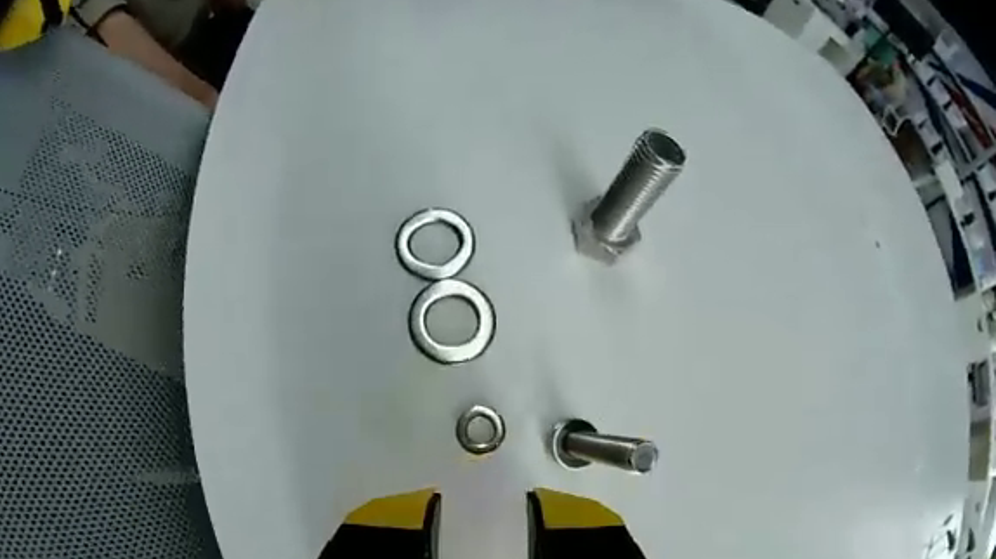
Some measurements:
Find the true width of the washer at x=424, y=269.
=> It measures about 3.4 cm.
